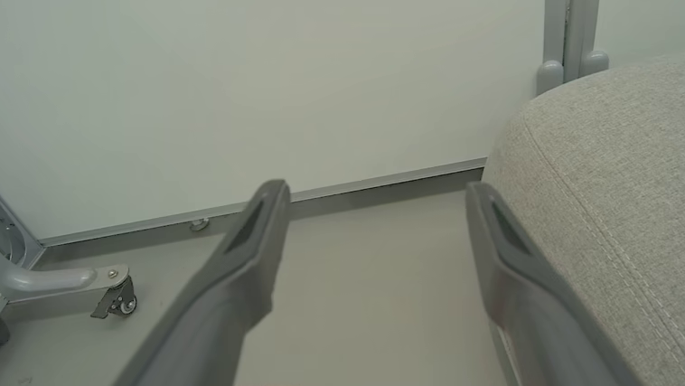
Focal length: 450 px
Question: Estimate depth: the surface at (473, 117).
Answer: 71.5 cm

Question: Could you estimate how far the surface at (426, 145) is from the camera?
Answer: 74.6 cm

Question: Work out which of the surface at (289, 99) and the surface at (589, 354) is closer to the camera.
Answer: the surface at (589, 354)

Question: Which one is closer up, the surface at (100, 131) or the surface at (88, 26)?
Answer: the surface at (88, 26)

Question: I want to know how far the surface at (84, 103) is from the camera.
Answer: 69.1 cm

